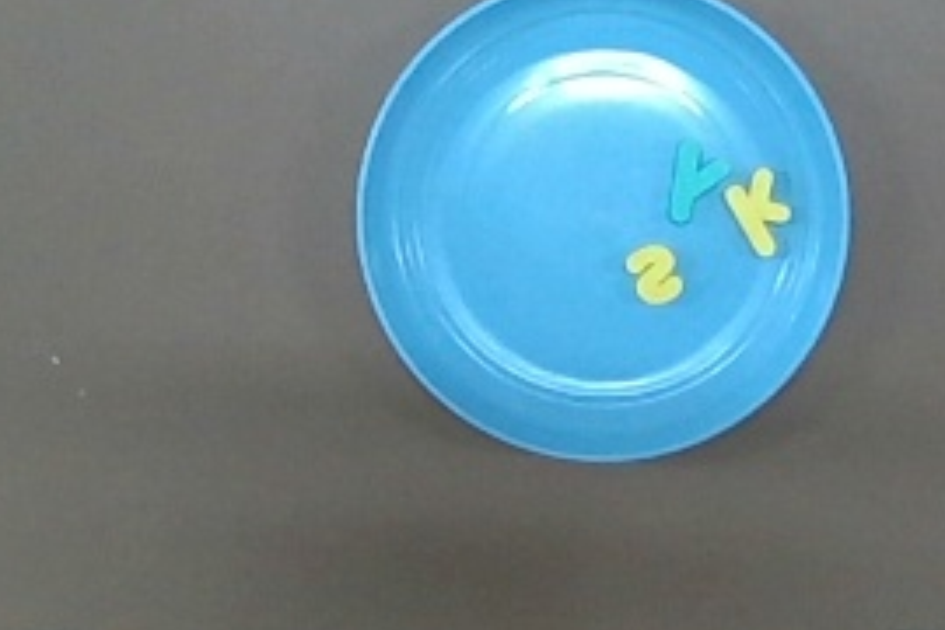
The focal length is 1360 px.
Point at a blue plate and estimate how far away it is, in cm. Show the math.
Pixel: (502, 313)
Edge pixels: (358, 217), (848, 217)
Apparent span = 848 - 358 = 490 px
Physical span ≈ 19.7 cm
Distance = focal length * physical span / apparent span = 1360 * 19.7 / 490 = 54.7 cm
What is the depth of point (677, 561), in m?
0.57
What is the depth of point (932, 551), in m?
0.57
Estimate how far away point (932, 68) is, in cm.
56.7
